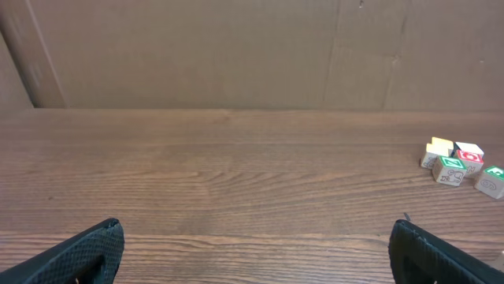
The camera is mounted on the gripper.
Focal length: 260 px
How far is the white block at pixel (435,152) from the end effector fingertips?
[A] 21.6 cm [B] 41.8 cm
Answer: B
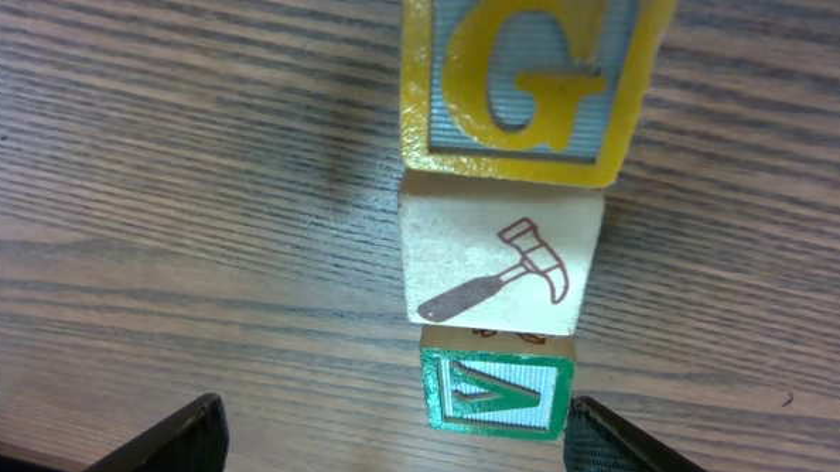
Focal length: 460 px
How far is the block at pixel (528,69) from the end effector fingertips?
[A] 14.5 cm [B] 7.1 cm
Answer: B
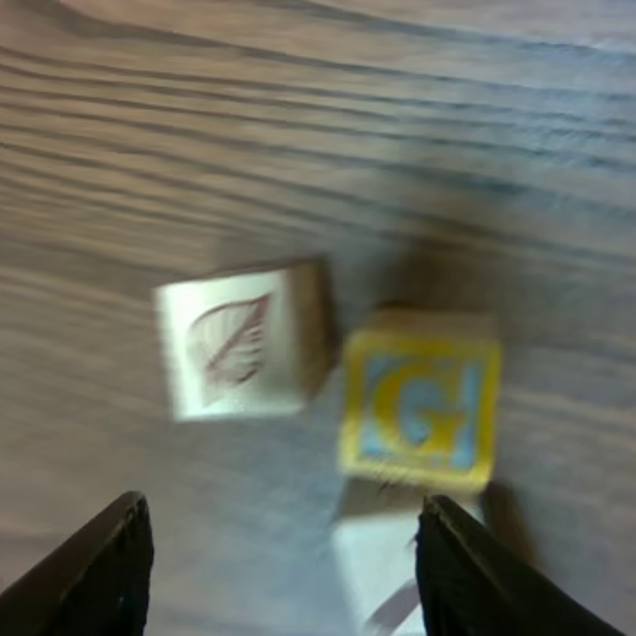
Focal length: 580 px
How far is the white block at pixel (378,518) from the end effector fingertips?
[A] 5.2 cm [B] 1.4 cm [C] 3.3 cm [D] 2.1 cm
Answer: C
